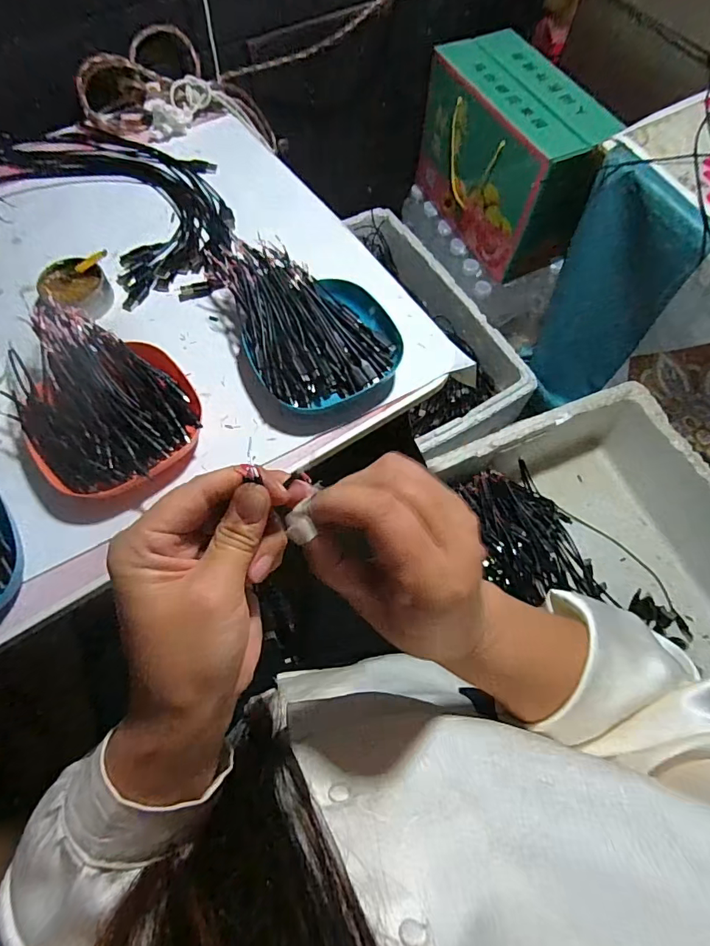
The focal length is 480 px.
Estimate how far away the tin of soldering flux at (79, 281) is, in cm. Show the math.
Opposite edges: (36, 290), (112, 290)
Actual size ≈ 7.9 cm
Size in the image = 112 − 36 = 76 px
Depth = focal length × actual size ÷ size in the image = 480 × 7.9 ÷ 76 = 49.9 cm
